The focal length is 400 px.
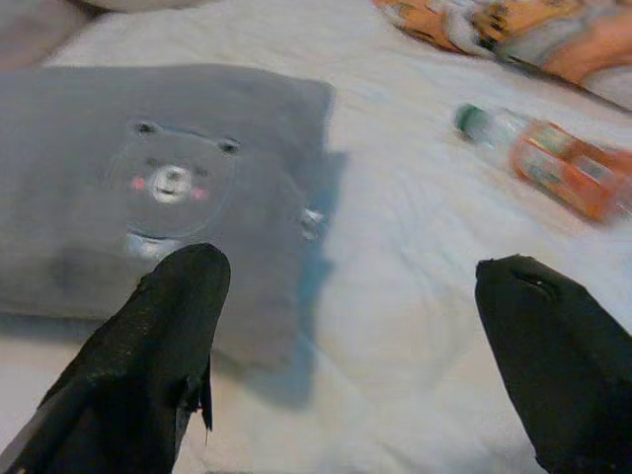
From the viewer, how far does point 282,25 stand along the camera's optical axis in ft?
2.758

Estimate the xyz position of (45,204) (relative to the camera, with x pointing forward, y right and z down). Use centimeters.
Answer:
(25.1, -17.1, -2.0)

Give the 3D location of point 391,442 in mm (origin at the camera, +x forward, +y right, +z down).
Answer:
(266, 47, 135)

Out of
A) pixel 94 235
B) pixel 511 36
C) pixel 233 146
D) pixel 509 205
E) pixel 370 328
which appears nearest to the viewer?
pixel 94 235

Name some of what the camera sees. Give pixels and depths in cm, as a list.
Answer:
- bottle [559,163]: 35.0 cm

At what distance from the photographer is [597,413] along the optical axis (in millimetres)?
61

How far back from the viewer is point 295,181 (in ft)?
0.985

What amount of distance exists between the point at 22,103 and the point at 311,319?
0.277 m

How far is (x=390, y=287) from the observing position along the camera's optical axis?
0.336 m

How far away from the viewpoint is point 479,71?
575 mm

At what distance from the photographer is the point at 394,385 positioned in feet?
0.934

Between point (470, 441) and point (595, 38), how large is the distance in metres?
0.476

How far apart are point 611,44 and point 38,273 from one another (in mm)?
599

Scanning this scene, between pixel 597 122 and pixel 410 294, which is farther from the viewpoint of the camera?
pixel 597 122

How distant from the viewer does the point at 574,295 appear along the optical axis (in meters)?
0.075

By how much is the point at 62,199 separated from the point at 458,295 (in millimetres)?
289

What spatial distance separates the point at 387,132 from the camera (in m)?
0.498

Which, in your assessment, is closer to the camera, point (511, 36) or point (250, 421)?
point (250, 421)
